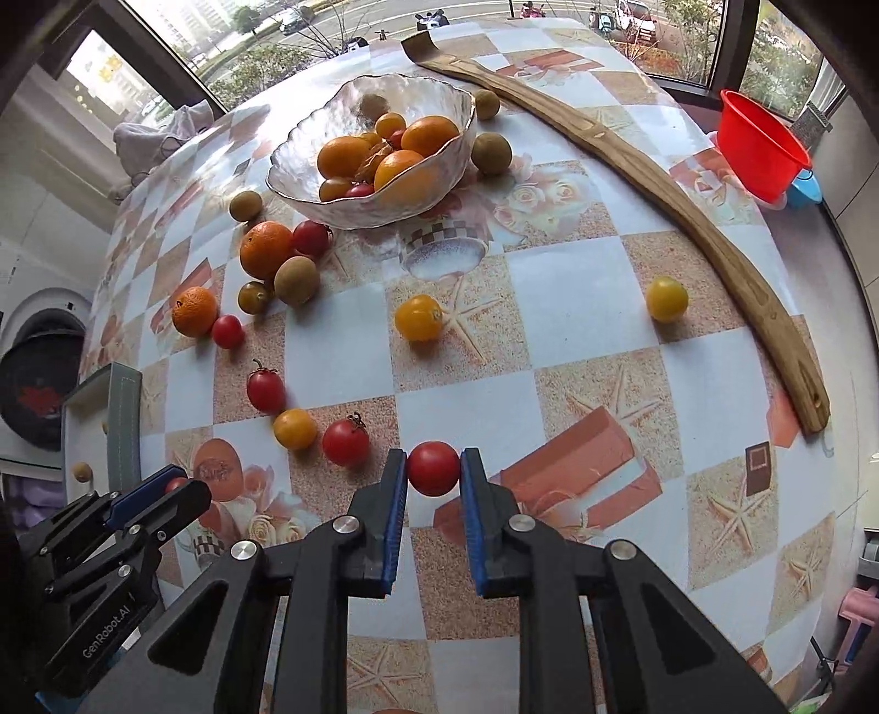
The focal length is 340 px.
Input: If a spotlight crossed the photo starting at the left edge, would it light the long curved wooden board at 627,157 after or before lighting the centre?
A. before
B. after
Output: B
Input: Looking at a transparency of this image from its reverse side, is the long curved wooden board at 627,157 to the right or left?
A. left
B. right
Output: A
